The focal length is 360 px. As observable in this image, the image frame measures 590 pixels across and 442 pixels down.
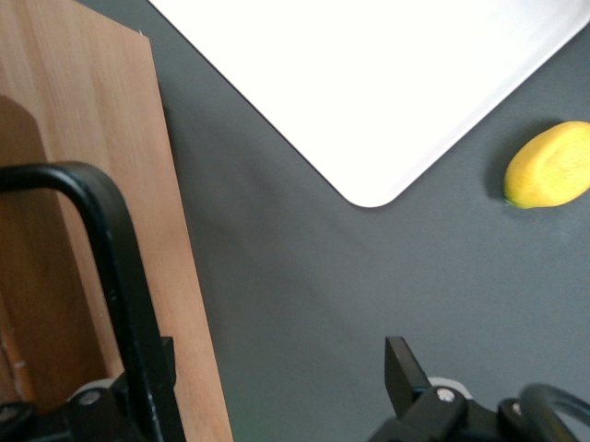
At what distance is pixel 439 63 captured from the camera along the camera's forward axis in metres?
0.319

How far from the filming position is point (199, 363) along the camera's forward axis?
23.9cm

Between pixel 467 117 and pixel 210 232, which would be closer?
pixel 467 117

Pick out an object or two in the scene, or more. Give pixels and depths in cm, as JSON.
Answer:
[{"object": "handle", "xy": [112, 267], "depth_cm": 10.1}]

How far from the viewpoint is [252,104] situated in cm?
35.8

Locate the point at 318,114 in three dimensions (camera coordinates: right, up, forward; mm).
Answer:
(19, 104, 345)

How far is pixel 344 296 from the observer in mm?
390

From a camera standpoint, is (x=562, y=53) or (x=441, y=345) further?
(x=441, y=345)

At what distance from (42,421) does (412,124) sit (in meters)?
0.330

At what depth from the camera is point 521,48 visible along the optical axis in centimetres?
30.6

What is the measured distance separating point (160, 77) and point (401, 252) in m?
0.309

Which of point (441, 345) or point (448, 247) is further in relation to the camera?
point (441, 345)

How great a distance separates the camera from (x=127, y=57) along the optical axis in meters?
0.210

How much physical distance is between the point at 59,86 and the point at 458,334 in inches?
15.73

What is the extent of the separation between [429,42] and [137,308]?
1.067ft

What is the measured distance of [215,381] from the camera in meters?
0.261

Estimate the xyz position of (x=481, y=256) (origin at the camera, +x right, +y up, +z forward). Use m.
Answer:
(0.183, -0.035, 0.356)

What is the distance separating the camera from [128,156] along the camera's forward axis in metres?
0.193
